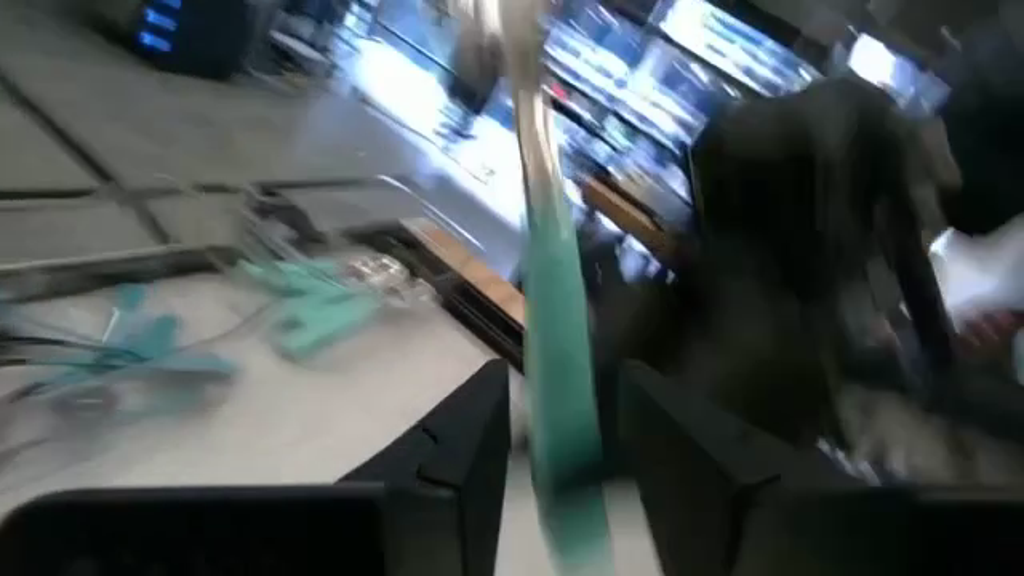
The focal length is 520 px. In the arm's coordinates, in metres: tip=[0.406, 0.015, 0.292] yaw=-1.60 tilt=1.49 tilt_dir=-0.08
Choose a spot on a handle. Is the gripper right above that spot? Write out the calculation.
Handle: pixel (551, 320)
Where the gripper would land: (564, 383)
Offset right in the image ≈ -0.009 m
Offset up in the image ≈ 0.004 m
Image right, in the arm's axes = (cos(yaw), sin(yaw)) = (cos(-1.60), sin(-1.60)) = (-0.029, -1.000)
Image up, in the arm's axes = (-sin(yaw), cos(yaw)) = (1.000, -0.029)
Move = offset right × image right + offset up × image up = -0.009 × (-0.029, -1.000) + 0.004 × (1.000, -0.029) = (0.004, 0.009) m
Goal = tip + move = (0.406, 0.015) + (0.004, 0.009) = (0.410, 0.024) m
Length of the move = √(0.004² + 0.009²) = 0.010 m
Lined up (within 0.02 m)? 0.010 < 0.02, so yes
